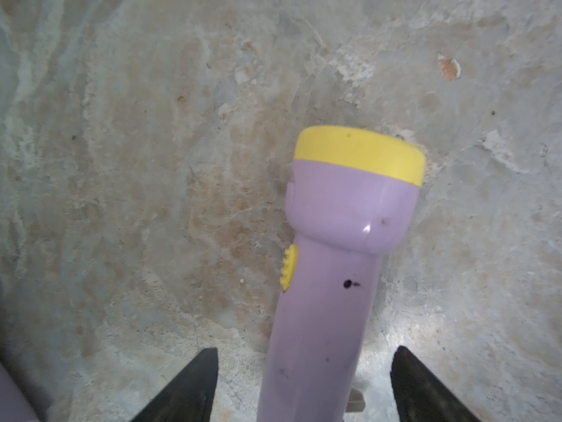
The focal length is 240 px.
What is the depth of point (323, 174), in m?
0.073
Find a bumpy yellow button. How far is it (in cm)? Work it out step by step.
Location: (290, 260)
Edge pixels: (283, 290), (293, 244)
Apparent size = √((293 − 283)² + (290 − 244)²) = 47 px
Real size ≈ 1.7 cm
Depth = focal length × real size / apparent size = 240 × 1.7 / 47 = 8.7 cm
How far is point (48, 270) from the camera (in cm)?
12.1
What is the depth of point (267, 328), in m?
0.118
